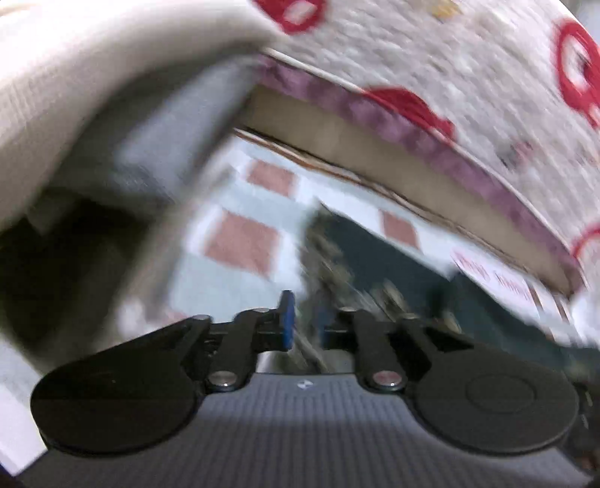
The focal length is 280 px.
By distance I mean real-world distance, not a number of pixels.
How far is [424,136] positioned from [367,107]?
0.102 m

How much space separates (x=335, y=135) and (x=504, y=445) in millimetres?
430

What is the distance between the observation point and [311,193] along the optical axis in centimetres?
39.8

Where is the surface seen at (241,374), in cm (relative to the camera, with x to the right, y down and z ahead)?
(-1.5, 3.4, 6.5)

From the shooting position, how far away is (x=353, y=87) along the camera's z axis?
0.363 metres

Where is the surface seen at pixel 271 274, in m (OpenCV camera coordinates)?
(-0.030, 0.034, 0.275)

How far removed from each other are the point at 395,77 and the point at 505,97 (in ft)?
0.655

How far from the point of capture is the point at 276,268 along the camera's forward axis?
28.4cm

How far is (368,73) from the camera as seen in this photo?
0.347m

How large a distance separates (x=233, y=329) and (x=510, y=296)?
61.0 centimetres

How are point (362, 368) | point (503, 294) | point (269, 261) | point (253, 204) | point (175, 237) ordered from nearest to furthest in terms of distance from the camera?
point (362, 368)
point (175, 237)
point (269, 261)
point (253, 204)
point (503, 294)

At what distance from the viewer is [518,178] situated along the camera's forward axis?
429mm

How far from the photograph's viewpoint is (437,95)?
13.96 inches

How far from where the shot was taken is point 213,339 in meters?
0.088

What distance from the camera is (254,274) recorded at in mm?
268

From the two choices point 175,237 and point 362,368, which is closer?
point 362,368

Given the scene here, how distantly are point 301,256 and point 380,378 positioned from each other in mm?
247

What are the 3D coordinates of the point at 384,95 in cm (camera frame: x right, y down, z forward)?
(11.7, -20.7, 36.4)

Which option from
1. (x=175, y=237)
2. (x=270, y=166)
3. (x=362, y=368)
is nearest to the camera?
(x=362, y=368)

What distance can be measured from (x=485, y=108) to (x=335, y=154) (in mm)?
267

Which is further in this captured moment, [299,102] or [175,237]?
[299,102]

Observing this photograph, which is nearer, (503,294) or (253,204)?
(253,204)

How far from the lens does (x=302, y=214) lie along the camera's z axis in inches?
14.06
